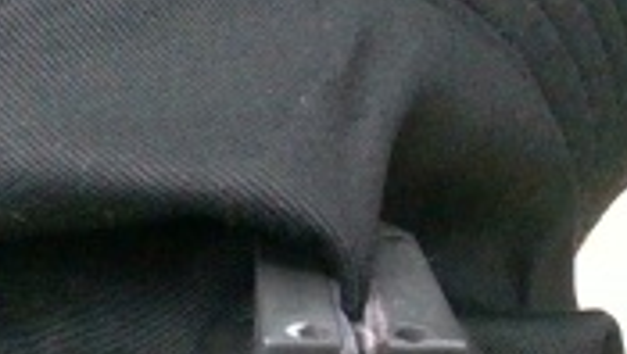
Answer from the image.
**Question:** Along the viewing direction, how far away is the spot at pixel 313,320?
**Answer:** 0.079 m

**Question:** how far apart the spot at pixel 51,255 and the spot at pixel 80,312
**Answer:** 0.008 m

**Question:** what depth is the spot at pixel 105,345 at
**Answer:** 0.089 m

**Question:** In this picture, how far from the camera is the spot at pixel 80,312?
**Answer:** 0.089 m

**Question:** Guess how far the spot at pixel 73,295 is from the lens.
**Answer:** 0.089 m

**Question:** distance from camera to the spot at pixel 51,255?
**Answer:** 0.087 m

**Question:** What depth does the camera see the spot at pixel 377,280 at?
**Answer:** 0.088 m

